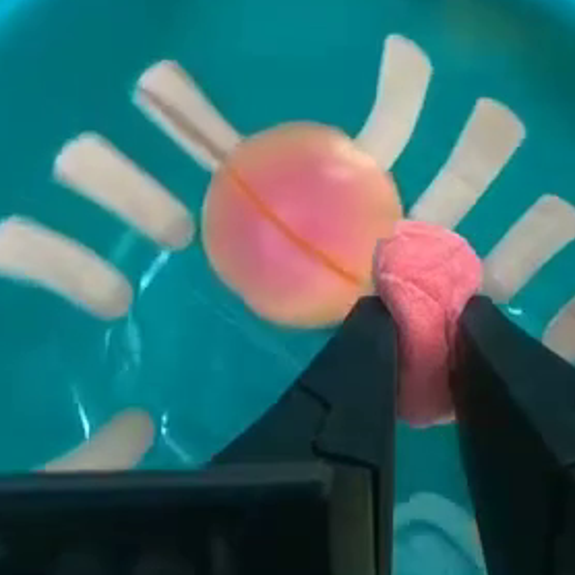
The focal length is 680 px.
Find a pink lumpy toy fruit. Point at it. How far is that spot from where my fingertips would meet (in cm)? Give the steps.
Where the fingertips would meet: pixel (438, 324), depth ≈ 10.9 cm
Pink lumpy toy fruit: pixel (429, 265), depth ≈ 10.9 cm
Ahead = object depth − fingertip depth = 10.9 − 10.9 = 0.0 cm
Right of the fingertips ≈ -0.2 cm
Down from the fingertips ≈ -0.9 cm
Distance = √(ahead² + right² + down²) = √(0.0² + (-0.2)² + (-0.9)²) = 0.9 cm
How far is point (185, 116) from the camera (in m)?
0.18
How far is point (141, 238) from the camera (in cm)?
19.7
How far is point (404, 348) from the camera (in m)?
0.10
